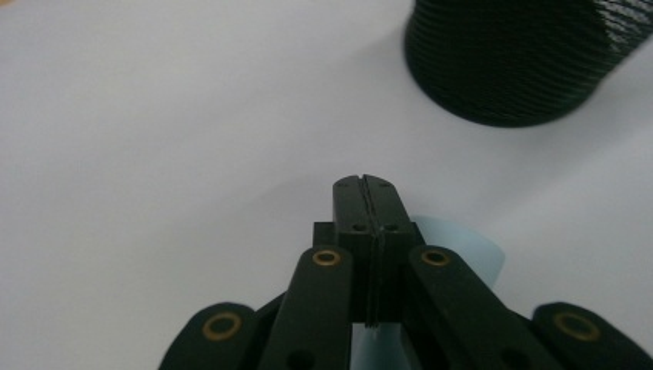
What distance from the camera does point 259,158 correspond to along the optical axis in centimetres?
13.6

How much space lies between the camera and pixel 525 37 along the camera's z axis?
95mm

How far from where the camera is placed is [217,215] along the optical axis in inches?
5.06

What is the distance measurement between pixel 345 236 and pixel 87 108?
0.147 m

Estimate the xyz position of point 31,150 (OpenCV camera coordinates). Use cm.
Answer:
(-13.2, -1.5, 14.8)

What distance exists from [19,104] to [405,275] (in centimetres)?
19.4

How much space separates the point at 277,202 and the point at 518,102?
0.313 feet

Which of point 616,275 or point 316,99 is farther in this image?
point 316,99

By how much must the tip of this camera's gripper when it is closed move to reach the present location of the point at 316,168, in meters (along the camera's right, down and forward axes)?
(-0.014, -0.014, 0.018)

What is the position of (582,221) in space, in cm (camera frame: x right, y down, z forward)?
(8.9, 1.3, 11.5)

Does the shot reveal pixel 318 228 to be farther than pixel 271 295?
No

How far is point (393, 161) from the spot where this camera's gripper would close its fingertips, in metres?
0.029

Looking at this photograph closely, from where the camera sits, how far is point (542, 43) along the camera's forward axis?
9.5 cm

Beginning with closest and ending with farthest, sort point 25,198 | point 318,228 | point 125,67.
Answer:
point 318,228 < point 25,198 < point 125,67

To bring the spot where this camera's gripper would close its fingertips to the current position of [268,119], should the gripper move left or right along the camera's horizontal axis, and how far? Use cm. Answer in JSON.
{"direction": "left", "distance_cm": 3.4}

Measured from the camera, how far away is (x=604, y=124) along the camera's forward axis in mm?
128

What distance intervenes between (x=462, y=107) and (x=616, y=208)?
64 mm

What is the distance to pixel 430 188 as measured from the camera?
0.409 ft

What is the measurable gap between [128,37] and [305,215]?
133 millimetres

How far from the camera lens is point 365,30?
155mm

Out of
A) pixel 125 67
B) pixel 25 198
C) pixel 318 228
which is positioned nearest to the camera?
pixel 318 228

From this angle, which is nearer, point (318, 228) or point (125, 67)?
point (318, 228)

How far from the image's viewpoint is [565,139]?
12.7 centimetres

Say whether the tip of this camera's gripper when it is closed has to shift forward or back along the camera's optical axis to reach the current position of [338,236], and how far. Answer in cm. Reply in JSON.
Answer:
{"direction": "back", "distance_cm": 3.7}

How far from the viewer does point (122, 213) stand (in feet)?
0.435

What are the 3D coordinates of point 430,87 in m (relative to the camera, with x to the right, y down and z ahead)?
(0.042, -0.040, 0.136)

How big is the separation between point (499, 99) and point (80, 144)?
0.174 meters
